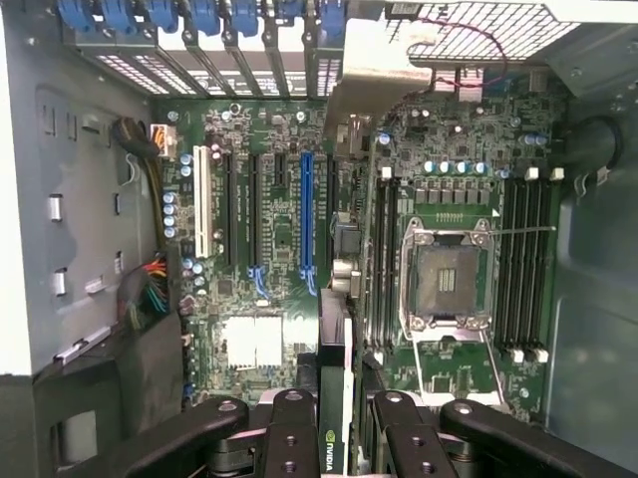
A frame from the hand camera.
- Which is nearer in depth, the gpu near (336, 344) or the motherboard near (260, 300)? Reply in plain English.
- The gpu, I think.
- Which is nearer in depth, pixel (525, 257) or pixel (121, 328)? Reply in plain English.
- Pixel (121, 328), I think.
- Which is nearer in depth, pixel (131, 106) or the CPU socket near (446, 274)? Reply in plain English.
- Pixel (131, 106), I think.
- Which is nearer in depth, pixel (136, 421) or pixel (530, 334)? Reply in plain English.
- Pixel (136, 421), I think.
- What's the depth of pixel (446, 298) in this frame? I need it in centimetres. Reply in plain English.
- Roughly 32.4 cm from the viewpoint.
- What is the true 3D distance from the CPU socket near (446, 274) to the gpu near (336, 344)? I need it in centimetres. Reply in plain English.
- My estimate is 21.8 cm.
